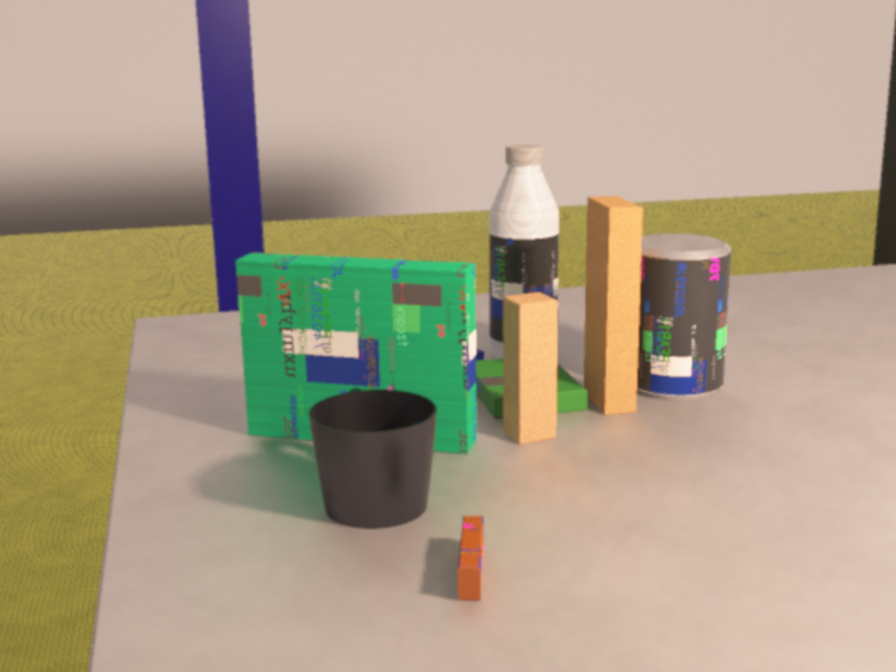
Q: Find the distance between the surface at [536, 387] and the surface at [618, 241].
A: 11 centimeters
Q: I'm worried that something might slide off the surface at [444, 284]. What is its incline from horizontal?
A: 90 deg
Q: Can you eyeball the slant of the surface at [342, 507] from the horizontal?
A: 83 deg
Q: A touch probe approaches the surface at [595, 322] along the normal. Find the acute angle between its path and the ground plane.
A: 0 deg
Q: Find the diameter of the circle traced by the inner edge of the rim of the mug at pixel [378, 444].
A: 7 centimeters
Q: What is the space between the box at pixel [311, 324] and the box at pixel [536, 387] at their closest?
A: 2 centimeters
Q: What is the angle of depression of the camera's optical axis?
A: 16 deg
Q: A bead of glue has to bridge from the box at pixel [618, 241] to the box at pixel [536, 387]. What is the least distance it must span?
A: 5 centimeters
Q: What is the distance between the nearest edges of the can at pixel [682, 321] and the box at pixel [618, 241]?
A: 1 centimeter
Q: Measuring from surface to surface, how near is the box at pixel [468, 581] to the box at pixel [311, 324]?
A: 13 centimeters
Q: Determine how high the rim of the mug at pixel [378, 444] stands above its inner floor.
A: 5 centimeters
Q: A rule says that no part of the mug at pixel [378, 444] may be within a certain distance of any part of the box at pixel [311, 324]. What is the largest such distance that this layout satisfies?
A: 2 centimeters
